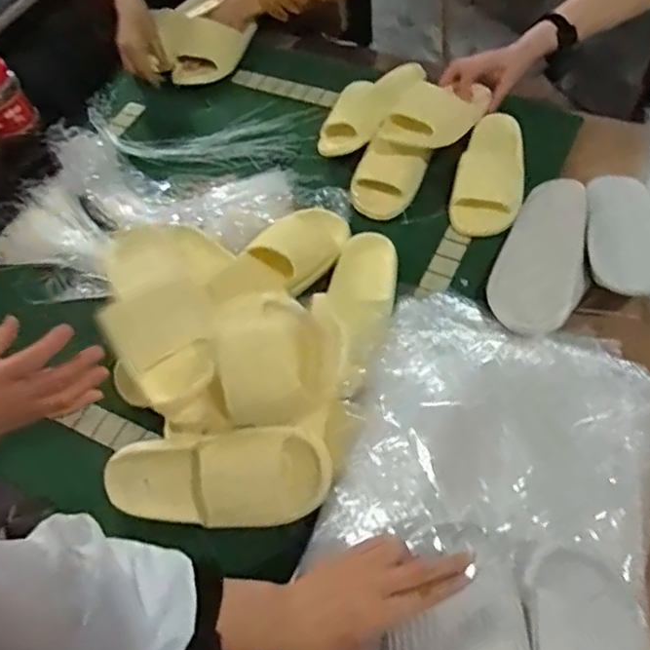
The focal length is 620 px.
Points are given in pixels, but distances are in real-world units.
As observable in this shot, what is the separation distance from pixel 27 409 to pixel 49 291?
1.152 feet

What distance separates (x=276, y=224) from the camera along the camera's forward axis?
87.6 centimetres

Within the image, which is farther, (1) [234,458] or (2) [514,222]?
(2) [514,222]

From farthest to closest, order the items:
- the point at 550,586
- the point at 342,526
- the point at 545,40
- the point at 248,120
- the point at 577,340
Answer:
the point at 248,120 > the point at 545,40 > the point at 577,340 > the point at 342,526 > the point at 550,586

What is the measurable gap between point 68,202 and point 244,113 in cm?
31.5

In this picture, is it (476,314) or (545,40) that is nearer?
(476,314)

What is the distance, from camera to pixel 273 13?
44.66 inches

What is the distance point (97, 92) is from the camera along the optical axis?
1.10m

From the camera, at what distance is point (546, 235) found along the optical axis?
2.587 feet

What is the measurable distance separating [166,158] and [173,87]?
0.18 m

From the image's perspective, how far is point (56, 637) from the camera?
1.316ft

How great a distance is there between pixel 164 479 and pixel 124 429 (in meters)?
0.12

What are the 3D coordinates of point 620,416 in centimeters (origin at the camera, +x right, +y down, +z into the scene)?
(32.2, 10.0, 65.4)

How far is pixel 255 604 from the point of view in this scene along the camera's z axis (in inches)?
18.32

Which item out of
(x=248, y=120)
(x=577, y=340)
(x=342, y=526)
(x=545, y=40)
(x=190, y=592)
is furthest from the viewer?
(x=248, y=120)

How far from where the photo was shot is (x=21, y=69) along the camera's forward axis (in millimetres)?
1126

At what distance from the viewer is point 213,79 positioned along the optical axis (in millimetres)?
1097

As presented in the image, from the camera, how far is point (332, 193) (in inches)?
35.86

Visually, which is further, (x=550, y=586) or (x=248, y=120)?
(x=248, y=120)

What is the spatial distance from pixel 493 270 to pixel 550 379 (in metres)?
0.22

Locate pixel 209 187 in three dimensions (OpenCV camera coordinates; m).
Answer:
(-0.175, -0.210, 0.952)

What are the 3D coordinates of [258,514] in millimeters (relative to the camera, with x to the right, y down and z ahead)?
(-68, 198, 666)

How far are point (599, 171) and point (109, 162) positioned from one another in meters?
0.75
